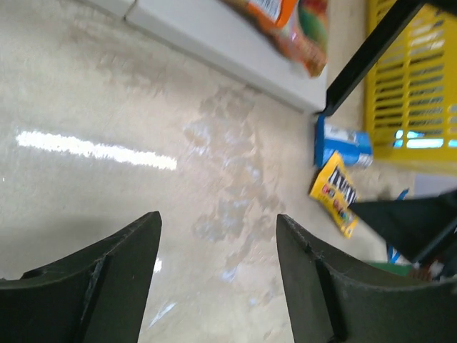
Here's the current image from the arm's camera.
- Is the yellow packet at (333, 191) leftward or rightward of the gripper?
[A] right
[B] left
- A
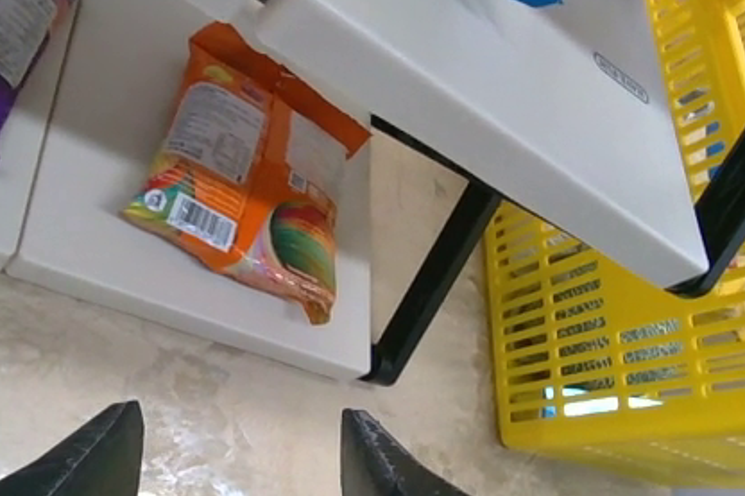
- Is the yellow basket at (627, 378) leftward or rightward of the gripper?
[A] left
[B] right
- B
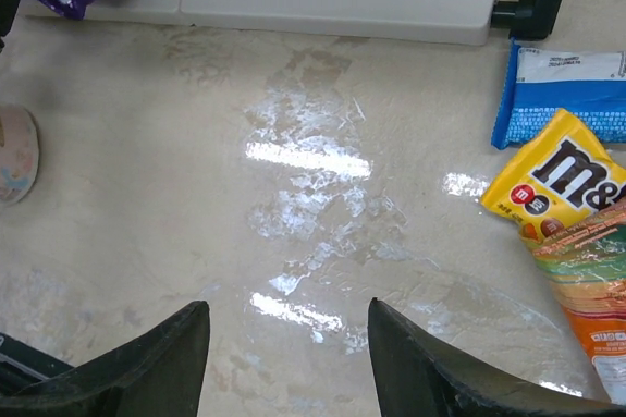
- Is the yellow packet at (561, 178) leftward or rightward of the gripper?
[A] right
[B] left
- A
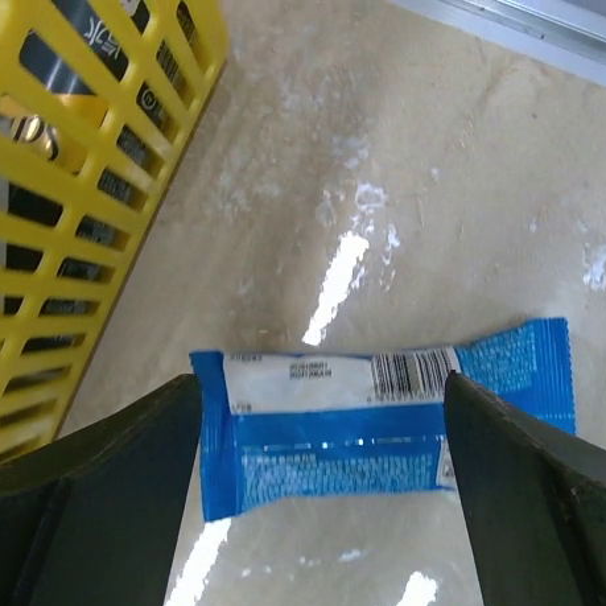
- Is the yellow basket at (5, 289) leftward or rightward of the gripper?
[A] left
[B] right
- A
